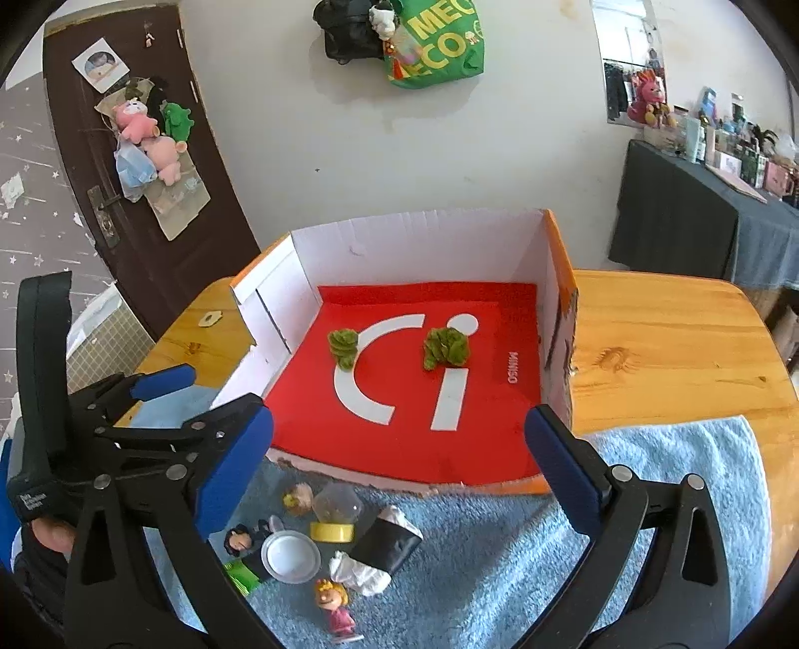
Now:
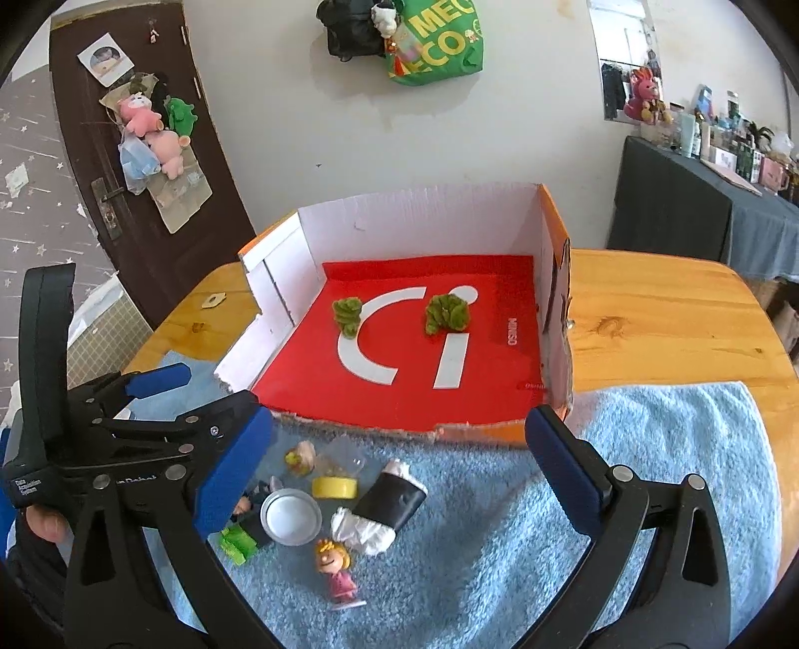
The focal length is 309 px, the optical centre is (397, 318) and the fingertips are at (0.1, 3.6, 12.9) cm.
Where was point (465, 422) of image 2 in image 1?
[460, 482]
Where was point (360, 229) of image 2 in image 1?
[356, 253]
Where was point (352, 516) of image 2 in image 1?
[349, 560]
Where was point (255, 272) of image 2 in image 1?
[248, 303]
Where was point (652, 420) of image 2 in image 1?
[650, 463]
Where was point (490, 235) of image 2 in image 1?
[492, 261]
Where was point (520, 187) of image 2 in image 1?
[525, 213]
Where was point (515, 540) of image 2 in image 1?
[506, 585]
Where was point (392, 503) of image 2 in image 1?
[387, 549]
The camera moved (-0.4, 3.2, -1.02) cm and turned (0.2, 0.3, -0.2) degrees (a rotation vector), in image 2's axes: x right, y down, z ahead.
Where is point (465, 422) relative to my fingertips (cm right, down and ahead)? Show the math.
Match in image 1: (460, 482)
Lens distortion: too large to triangulate
Depth by eye ≈ 20.0 cm
Right of the camera ≈ 4.7 cm
Down from the camera ≈ 7.1 cm
From the fingertips = (right, down, depth) − fingertips = (4.7, 7.1, 20.0) − (0.1, 3.6, 12.9) = (4.6, 3.5, 7.1) cm
Is that point where the fingertips would close? no
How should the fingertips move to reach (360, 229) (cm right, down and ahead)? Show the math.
Match in image 1: (356, 253)
Lens distortion: too large to triangulate
Depth by eye ≈ 34.0 cm
Right of the camera ≈ -4.2 cm
Down from the camera ≈ -10.2 cm
From the fingertips = (right, down, depth) − fingertips = (-4.2, -10.2, 34.0) − (0.1, 3.6, 12.9) = (-4.3, -13.8, 21.1) cm
Is that point where the fingertips would close? no
